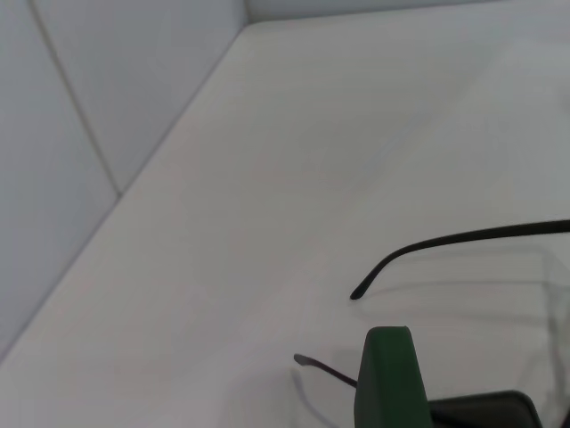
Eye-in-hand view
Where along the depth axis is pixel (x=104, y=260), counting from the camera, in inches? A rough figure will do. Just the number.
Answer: 17
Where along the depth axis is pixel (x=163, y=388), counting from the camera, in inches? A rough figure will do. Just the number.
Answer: 13
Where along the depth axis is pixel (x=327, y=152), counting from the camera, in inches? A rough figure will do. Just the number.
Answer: 19
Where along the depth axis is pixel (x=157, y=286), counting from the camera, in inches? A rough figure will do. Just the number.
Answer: 16
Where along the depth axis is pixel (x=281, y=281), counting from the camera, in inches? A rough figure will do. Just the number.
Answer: 15
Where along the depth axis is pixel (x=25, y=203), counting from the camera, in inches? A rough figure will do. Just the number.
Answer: 15
